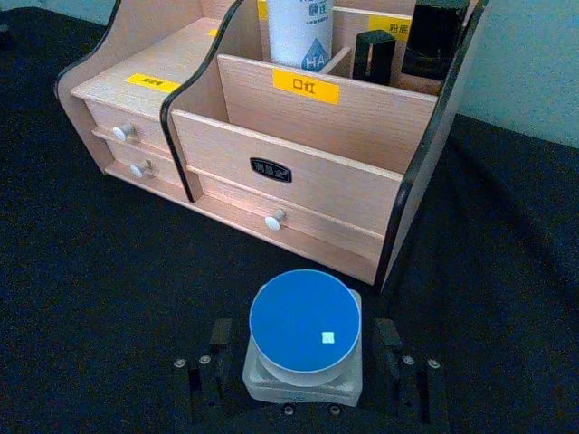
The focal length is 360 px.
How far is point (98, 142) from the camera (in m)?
0.320
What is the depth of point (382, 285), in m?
0.229
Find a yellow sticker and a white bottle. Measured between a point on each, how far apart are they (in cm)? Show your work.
Yellow sticker: at (306, 86), depth ≈ 23.8 cm
White bottle: at (300, 23), depth ≈ 22.5 cm
Difference across the image ≈ 3.6 cm
Depth difference = 23.8 - 22.5 = 1.3 cm
Straight-line distance = √(difference across the image² + depth difference²) = √(3.6² + 1.3²) = 3.8 cm
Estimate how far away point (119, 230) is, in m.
0.292
